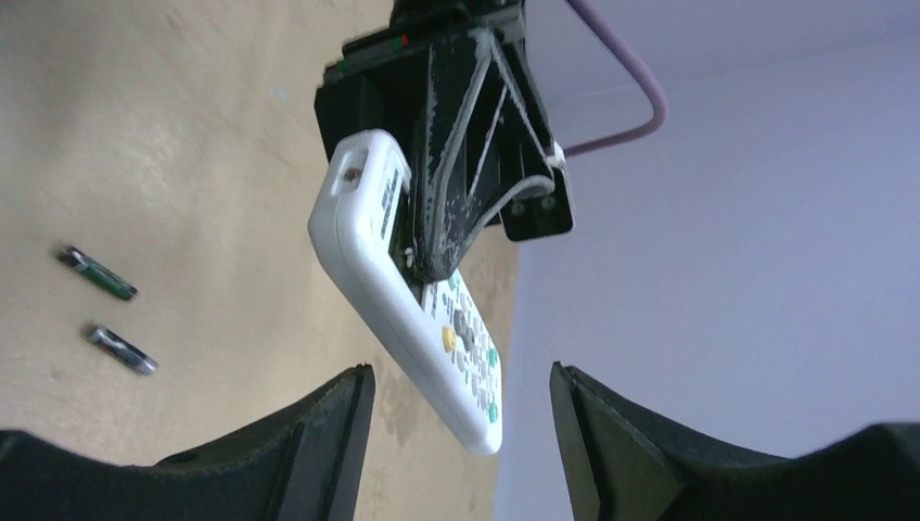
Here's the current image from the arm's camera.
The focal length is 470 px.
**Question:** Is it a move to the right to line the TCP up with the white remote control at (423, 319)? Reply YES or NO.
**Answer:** NO.

